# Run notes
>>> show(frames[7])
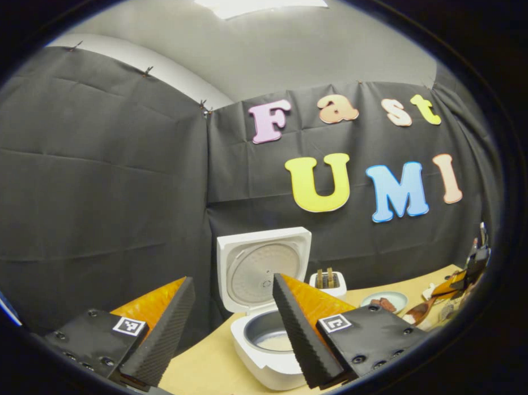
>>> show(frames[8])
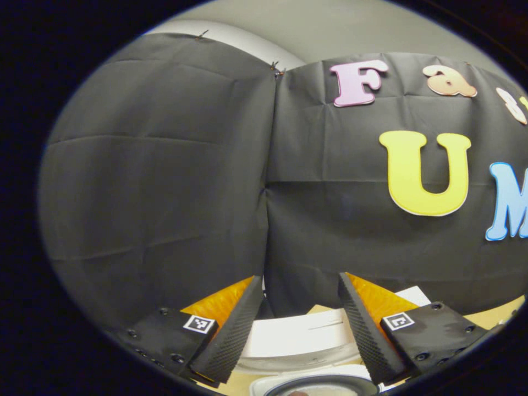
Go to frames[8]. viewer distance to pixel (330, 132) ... 666 mm.
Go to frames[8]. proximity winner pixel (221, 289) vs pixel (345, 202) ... Pixel (345, 202).
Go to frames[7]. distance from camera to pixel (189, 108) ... 1137 mm.
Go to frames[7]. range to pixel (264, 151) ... 1096 mm.
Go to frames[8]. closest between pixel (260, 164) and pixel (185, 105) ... Pixel (185, 105).
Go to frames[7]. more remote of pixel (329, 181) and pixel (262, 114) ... Pixel (262, 114).
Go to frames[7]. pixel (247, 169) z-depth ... 1114 mm.
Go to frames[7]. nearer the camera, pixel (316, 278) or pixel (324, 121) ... Pixel (316, 278).
